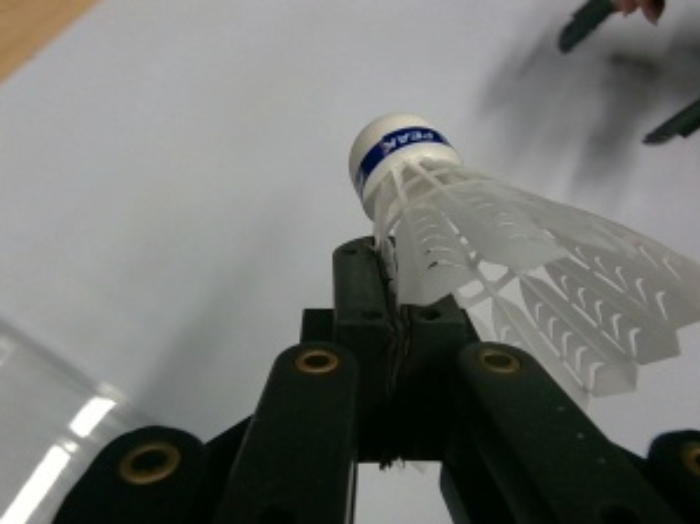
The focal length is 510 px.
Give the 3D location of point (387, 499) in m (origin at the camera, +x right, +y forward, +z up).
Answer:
(0.019, 0.262, -0.123)

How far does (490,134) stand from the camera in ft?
1.230

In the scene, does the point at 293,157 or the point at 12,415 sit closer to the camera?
the point at 12,415

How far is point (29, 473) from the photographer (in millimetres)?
243

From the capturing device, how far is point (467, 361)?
0.076 meters

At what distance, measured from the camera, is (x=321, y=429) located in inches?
2.40

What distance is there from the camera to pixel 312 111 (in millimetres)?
361

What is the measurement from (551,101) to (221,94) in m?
0.250

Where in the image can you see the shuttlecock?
(488, 258)

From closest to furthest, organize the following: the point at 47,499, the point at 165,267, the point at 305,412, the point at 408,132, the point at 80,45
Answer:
the point at 305,412 → the point at 408,132 → the point at 47,499 → the point at 165,267 → the point at 80,45

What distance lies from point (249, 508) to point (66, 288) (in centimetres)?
27.9

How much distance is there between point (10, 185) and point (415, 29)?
31.5 cm

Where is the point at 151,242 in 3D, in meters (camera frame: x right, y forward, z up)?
(-0.121, 0.303, 0.012)

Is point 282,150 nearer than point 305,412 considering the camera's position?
No

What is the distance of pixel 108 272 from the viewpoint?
0.954ft

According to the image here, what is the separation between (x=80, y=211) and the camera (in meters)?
0.304

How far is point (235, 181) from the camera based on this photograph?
329mm

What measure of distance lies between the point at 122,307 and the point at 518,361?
0.258 meters
